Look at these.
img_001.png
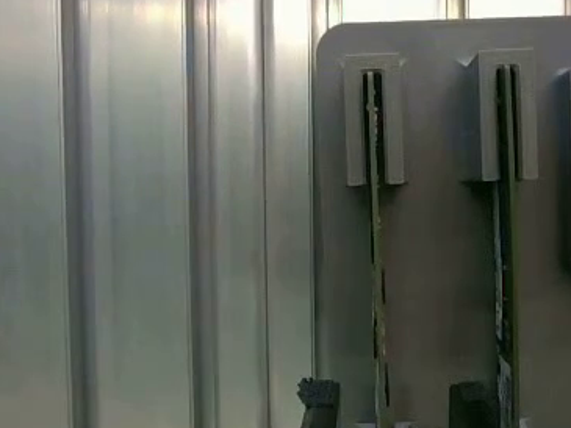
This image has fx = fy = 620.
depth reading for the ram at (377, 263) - 16.5 centimeters
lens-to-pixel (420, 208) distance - 18.6 centimeters
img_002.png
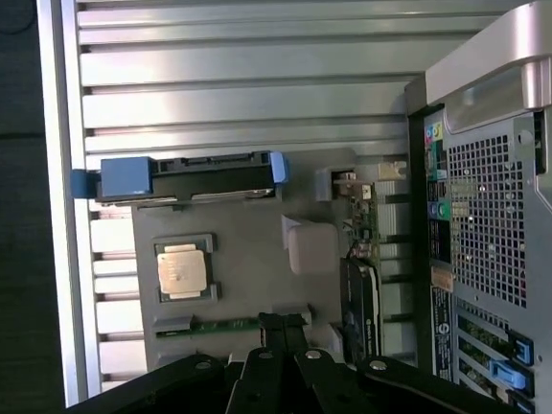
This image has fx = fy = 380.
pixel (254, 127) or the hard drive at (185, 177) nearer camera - the hard drive at (185, 177)
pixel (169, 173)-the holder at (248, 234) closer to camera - pixel (169, 173)
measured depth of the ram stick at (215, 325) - 34.7 centimeters
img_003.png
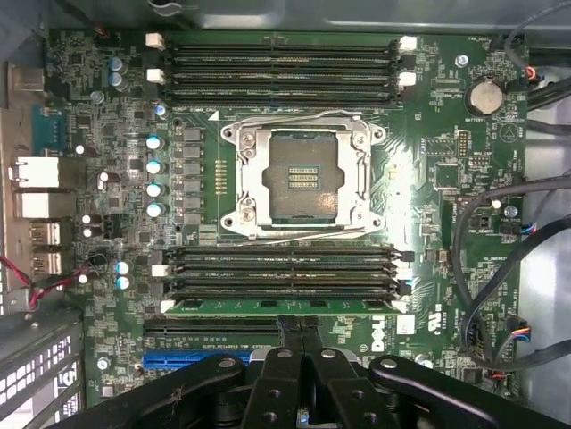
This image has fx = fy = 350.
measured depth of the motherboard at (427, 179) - 22.8 centimeters
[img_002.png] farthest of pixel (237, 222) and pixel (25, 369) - pixel (25, 369)
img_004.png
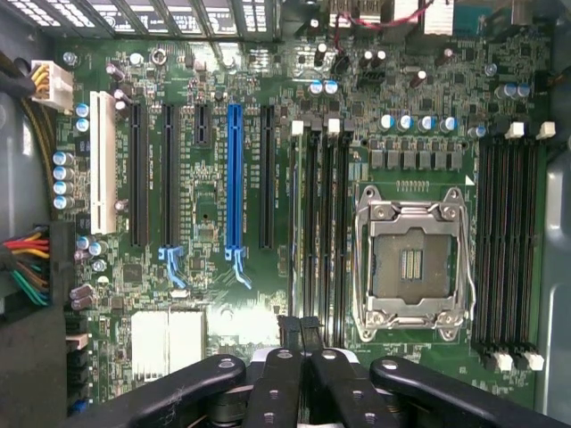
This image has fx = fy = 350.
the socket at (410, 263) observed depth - 23.4 centimeters
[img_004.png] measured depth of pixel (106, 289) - 23.2 centimeters
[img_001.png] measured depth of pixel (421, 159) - 18.5 centimeters
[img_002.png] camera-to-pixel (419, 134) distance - 35.7 centimeters
